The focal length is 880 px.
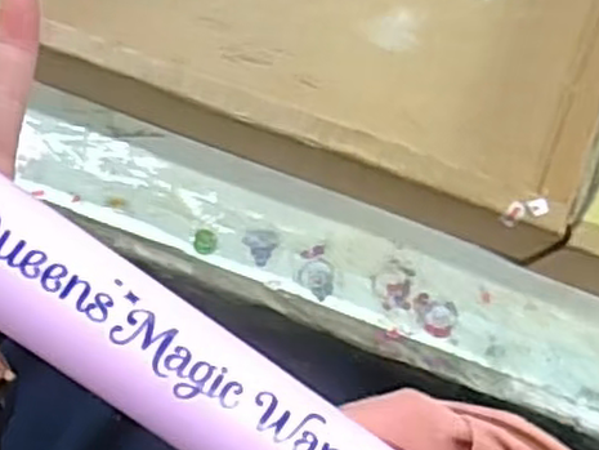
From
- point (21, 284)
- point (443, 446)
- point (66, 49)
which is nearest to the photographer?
point (21, 284)

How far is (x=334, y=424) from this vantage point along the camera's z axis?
0.257 meters

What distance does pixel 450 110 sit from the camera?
1.256ft

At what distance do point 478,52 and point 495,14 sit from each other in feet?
0.059

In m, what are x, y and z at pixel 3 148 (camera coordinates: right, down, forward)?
(-0.093, -0.024, 0.271)

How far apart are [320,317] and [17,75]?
0.536 feet

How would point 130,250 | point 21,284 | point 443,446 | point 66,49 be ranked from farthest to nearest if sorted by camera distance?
point 130,250, point 66,49, point 443,446, point 21,284

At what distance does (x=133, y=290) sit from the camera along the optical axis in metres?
0.241

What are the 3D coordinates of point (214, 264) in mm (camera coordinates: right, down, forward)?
(-36, 17, 374)

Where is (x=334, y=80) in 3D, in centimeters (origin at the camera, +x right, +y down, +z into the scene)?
(1.4, -6.1, 38.3)

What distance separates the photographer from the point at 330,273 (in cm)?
37.3

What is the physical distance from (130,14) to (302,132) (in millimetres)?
110

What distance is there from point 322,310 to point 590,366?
0.111 meters

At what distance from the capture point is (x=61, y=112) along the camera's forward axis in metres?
0.379

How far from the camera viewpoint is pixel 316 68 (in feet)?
1.261

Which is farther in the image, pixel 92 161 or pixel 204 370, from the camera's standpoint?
pixel 92 161

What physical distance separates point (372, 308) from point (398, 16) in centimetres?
12.6

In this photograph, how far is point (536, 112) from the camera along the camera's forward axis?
383mm

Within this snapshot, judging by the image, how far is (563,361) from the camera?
0.372 meters

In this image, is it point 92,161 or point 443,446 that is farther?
point 92,161

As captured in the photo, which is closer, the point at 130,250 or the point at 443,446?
the point at 443,446

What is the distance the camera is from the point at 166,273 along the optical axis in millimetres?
374

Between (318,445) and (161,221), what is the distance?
0.156m
